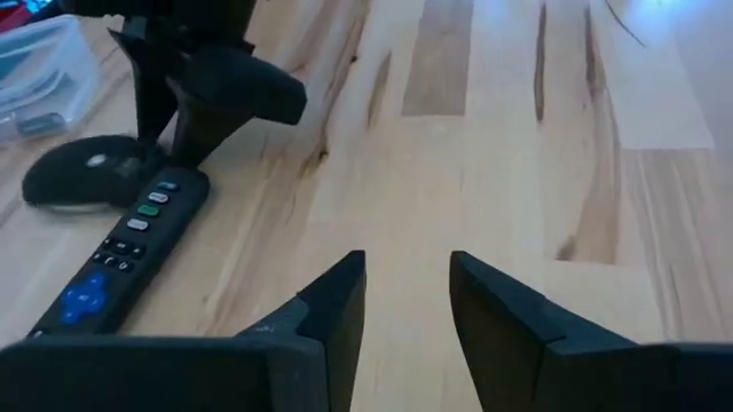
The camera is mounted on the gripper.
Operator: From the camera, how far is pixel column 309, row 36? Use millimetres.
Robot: 352 millimetres or so.
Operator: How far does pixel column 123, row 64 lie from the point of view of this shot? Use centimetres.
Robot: The camera is 39.9 centimetres from pixel column 123, row 64.
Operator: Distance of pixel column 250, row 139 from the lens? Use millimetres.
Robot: Looks like 283 millimetres.
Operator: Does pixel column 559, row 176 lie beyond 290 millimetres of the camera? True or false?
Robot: False.
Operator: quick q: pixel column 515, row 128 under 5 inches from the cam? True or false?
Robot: False.
